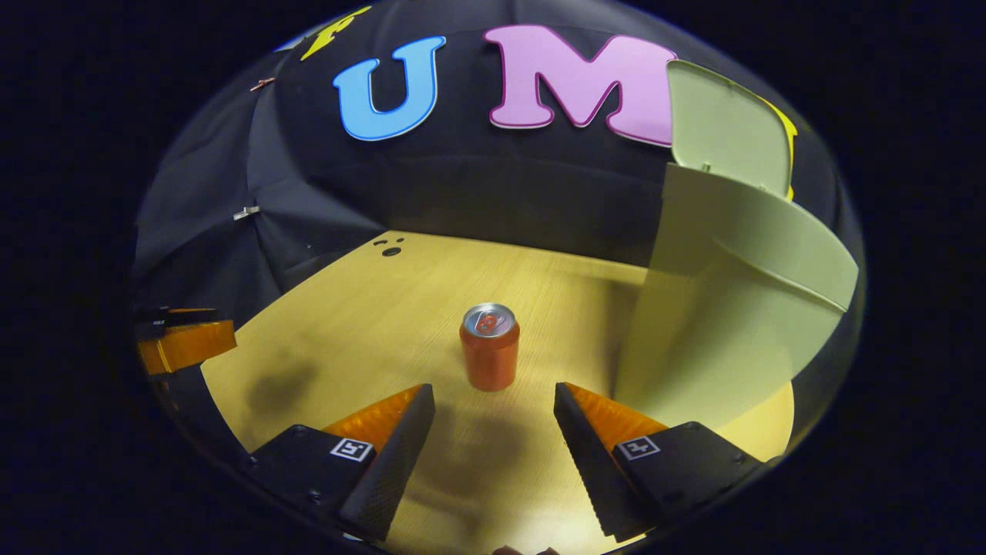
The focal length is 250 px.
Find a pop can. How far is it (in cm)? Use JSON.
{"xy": [489, 347], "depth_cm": 22.8}
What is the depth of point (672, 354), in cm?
14.4
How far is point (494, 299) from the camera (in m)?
0.448
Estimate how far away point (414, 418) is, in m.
0.103
